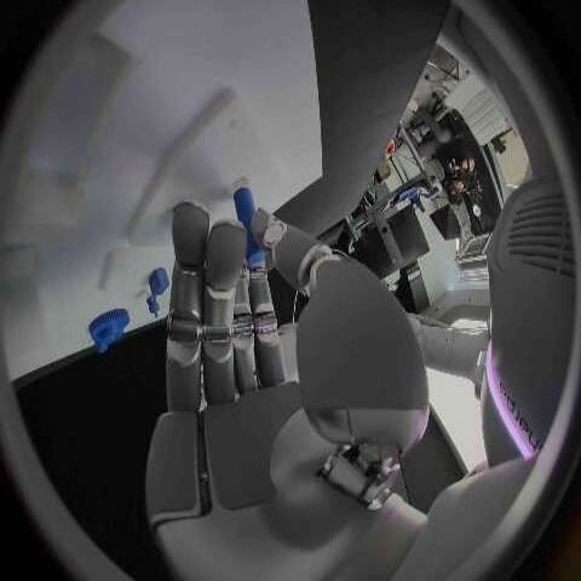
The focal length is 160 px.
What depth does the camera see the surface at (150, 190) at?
~2.8 inches

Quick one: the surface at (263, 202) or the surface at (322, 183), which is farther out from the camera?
the surface at (322, 183)

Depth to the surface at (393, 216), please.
~36.2 inches

